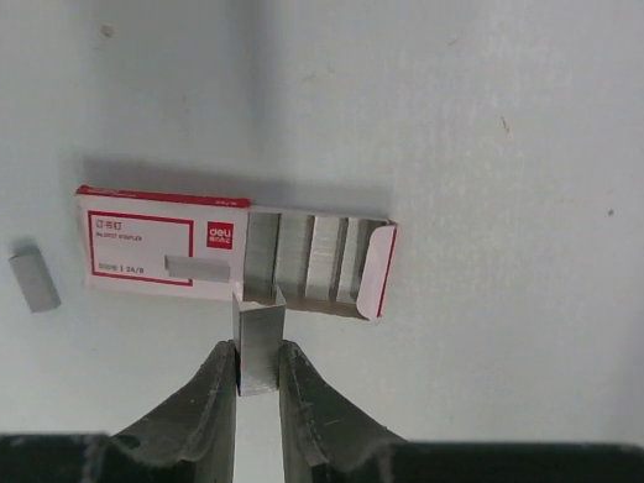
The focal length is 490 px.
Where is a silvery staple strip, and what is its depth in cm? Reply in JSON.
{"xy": [258, 324], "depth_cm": 12.9}
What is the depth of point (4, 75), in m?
0.180
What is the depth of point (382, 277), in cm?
18.0
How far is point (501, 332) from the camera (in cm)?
19.2
